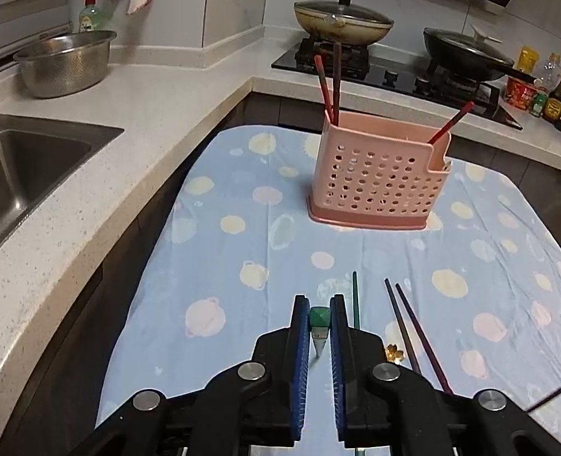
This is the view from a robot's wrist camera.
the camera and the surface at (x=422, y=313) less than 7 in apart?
No.

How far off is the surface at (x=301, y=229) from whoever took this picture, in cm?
Around 46.1 cm.

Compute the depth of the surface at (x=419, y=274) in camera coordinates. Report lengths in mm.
Around 419 mm.

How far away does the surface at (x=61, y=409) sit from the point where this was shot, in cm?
Around 27.6 cm.

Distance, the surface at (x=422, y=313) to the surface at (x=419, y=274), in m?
Around 0.064 m.

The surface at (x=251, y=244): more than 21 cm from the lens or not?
Yes.

